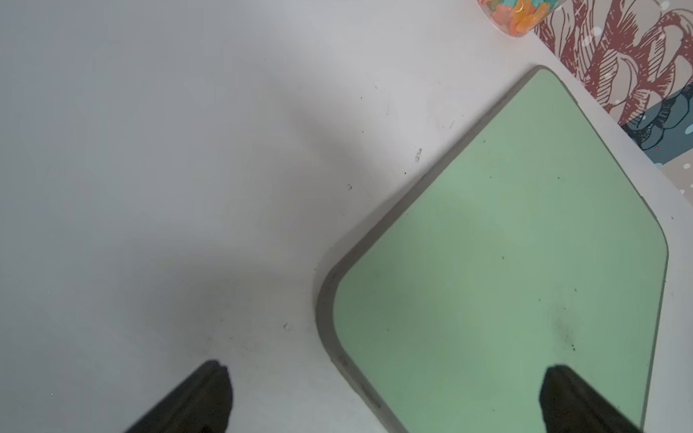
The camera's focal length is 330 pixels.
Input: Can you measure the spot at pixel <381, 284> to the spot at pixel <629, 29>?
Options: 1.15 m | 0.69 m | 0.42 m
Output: 0.42 m
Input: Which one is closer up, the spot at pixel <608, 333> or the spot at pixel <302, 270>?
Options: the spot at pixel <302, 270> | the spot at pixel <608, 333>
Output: the spot at pixel <302, 270>
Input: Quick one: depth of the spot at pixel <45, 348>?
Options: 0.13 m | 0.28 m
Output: 0.13 m
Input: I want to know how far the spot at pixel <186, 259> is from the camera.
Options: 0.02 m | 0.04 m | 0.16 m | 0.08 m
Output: 0.16 m
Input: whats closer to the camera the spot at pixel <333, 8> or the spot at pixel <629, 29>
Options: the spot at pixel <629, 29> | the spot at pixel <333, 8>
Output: the spot at pixel <333, 8>
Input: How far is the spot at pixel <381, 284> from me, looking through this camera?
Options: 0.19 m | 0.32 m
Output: 0.19 m
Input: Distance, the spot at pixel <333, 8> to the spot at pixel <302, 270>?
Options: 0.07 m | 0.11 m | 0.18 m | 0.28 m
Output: 0.18 m
